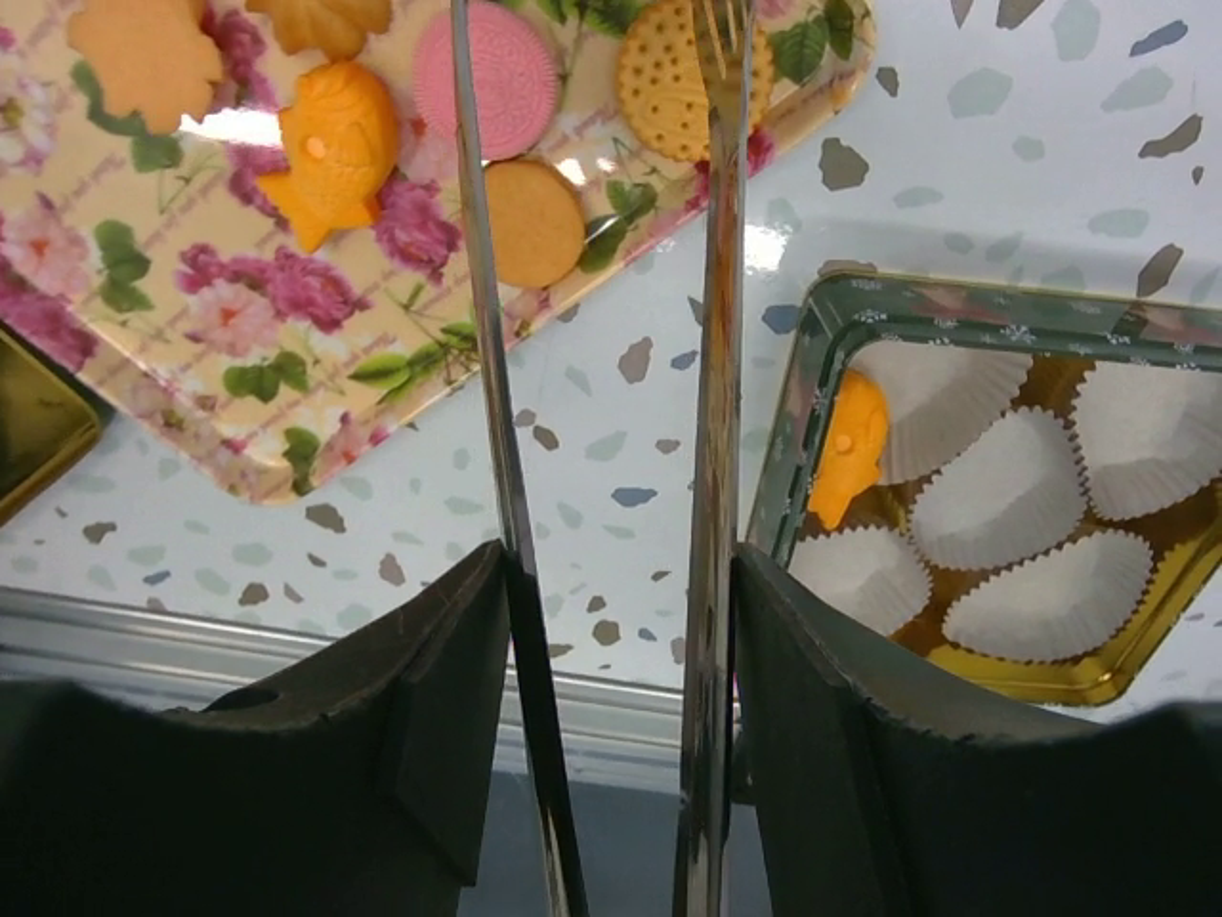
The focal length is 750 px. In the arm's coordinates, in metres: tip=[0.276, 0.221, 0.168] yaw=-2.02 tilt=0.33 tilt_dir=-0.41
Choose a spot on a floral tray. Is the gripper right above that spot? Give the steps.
Floral tray: pixel (159, 277)
Spot straight below the gripper: (629, 304)
Gap right in the image ≈ -0.171 m
Gap up in the image ≈ 0.014 m
Image right, in the arm's axes = (cos(yaw), sin(yaw)) = (cos(-2.02), sin(-2.02)) = (-0.434, -0.901)
Image up, in the arm's axes = (-sin(yaw), cos(yaw)) = (0.901, -0.434)
Move = gap right × image right + gap up × image up = -0.171 × (-0.434, -0.901) + 0.014 × (0.901, -0.434) = (0.087, 0.148) m
New position = tip + move = (0.276, 0.221) + (0.087, 0.148) = (0.363, 0.369) m
Distance to move = √(0.087² + 0.148²) = 0.172 m
Lined up (within 0.02 m)? 0.172 ≥ 0.02, so no
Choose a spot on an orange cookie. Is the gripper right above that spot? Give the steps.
Orange cookie: pixel (537, 220)
Spot straight below the gripper: (629, 304)
Gap right in the image ≈ -0.030 m
Gap up in the image ≈ 0.034 m
Image right, in the arm's axes = (cos(yaw), sin(yaw)) = (cos(-2.02), sin(-2.02)) = (-0.434, -0.901)
Image up, in the arm's axes = (-sin(yaw), cos(yaw)) = (0.901, -0.434)
Move = gap right × image right + gap up × image up = -0.030 × (-0.434, -0.901) + 0.034 × (0.901, -0.434) = (0.044, 0.012) m
New position = tip + move = (0.276, 0.221) + (0.044, 0.012) = (0.320, 0.233) m
Distance to move = √(0.044² + 0.012²) = 0.046 m
Lined up (within 0.02 m)? 0.046 ≥ 0.02, so no
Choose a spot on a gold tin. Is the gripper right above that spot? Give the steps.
Gold tin: pixel (854, 310)
Spot straight below the gripper: (629, 304)
Gap right in the image ≈ 0.074 m
Gap up in the image ≈ 0.011 m
Image right, in the arm's axes = (cos(yaw), sin(yaw)) = (cos(-2.02), sin(-2.02)) = (-0.434, -0.901)
Image up, in the arm's axes = (-sin(yaw), cos(yaw)) = (0.901, -0.434)
Move = gap right × image right + gap up × image up = 0.074 × (-0.434, -0.901) + 0.011 × (0.901, -0.434) = (-0.022, -0.071) m
New position = tip + move = (0.276, 0.221) + (-0.022, -0.071) = (0.254, 0.150) m
Distance to move = √((-0.022)² + (-0.071)²) = 0.074 m
Lined up (within 0.02 m)? 0.074 ≥ 0.02, so no
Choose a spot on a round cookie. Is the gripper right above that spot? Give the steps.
Round cookie: pixel (510, 58)
Spot straight below the gripper: (629, 304)
Gap right in the image ≈ -0.035 m
Gap up in the image ≈ 0.083 m
Image right, in the arm's axes = (cos(yaw), sin(yaw)) = (cos(-2.02), sin(-2.02)) = (-0.434, -0.901)
Image up, in the arm's axes = (-sin(yaw), cos(yaw)) = (0.901, -0.434)
Move = gap right × image right + gap up × image up = -0.035 × (-0.434, -0.901) + 0.083 × (0.901, -0.434) = (0.090, -0.004) m
New position = tip + move = (0.276, 0.221) + (0.090, -0.004) = (0.366, 0.217) m
Distance to move = √(0.090² + (-0.004)²) = 0.090 m
Lined up (within 0.02 m)? 0.090 ≥ 0.02, so no
